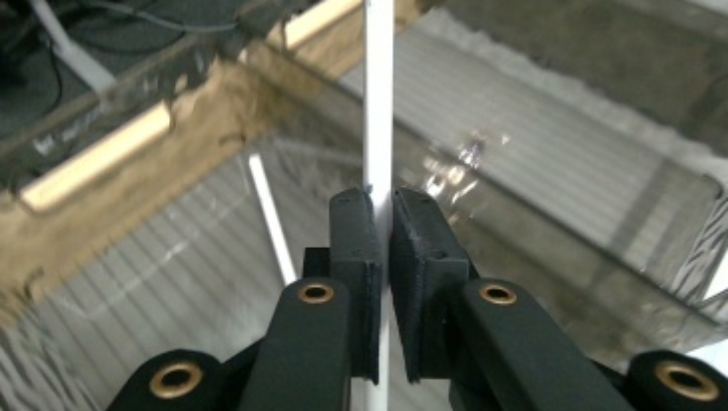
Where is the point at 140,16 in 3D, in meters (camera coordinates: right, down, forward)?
(-0.774, -0.652, 1.438)

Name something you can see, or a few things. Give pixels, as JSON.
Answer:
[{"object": "stick", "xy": [379, 78]}]

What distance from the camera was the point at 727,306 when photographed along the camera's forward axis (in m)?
0.16

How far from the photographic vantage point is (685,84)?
25.1cm

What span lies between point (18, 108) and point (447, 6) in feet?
4.57

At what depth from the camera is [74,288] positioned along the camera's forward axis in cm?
22.9

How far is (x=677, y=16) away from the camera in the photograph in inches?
9.38

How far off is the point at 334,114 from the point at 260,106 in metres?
0.08

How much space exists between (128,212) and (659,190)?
315 mm

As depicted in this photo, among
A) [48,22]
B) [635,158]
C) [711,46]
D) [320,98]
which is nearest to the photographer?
[320,98]

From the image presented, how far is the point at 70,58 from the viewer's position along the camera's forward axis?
132.0cm

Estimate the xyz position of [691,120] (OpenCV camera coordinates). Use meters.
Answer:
(0.195, -0.051, 0.267)

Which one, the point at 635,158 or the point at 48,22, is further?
the point at 48,22

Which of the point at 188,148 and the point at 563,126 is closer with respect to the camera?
the point at 188,148

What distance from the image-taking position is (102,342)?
0.21 m

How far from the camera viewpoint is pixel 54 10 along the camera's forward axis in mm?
1444

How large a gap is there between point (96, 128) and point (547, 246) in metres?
0.21

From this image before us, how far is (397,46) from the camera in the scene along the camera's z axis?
335 mm
